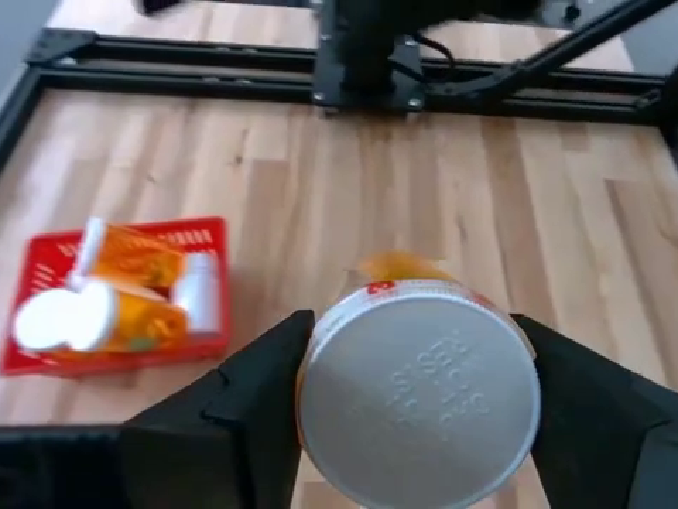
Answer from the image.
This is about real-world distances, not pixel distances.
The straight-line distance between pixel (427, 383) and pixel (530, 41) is 66.1 cm.
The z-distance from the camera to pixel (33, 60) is 53.4 cm.
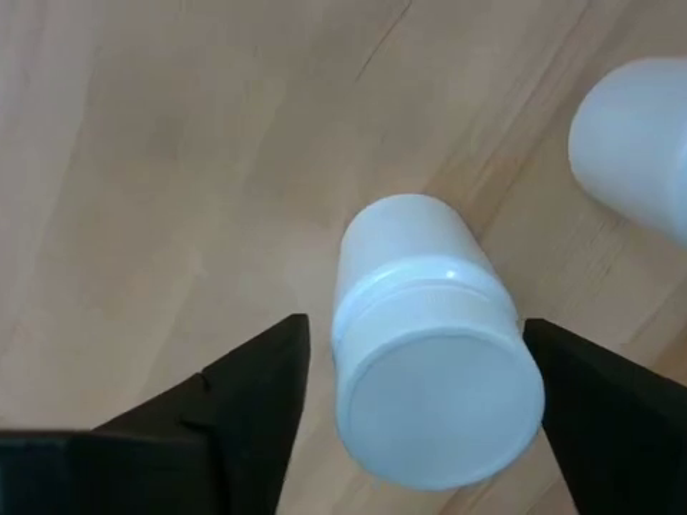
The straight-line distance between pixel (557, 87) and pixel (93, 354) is 16.1 cm.
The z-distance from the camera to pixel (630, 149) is 9.2 cm.
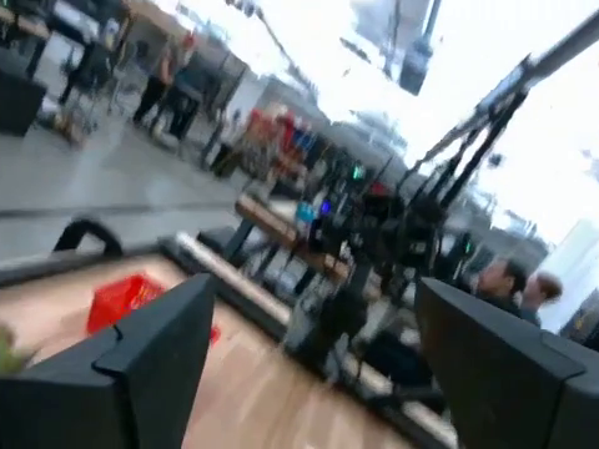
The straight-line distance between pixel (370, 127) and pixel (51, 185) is 340.8 cm.
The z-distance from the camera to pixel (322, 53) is 479.1 cm.
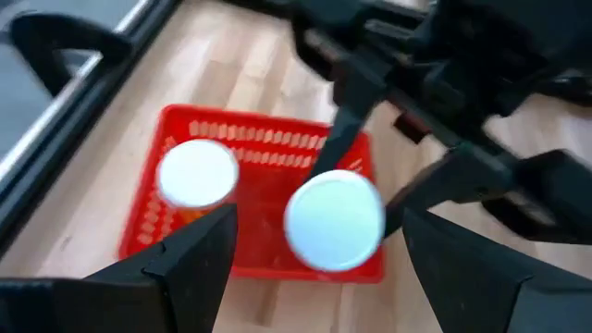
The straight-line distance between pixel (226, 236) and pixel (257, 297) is 14.0 cm.
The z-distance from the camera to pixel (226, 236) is 9.2 cm.
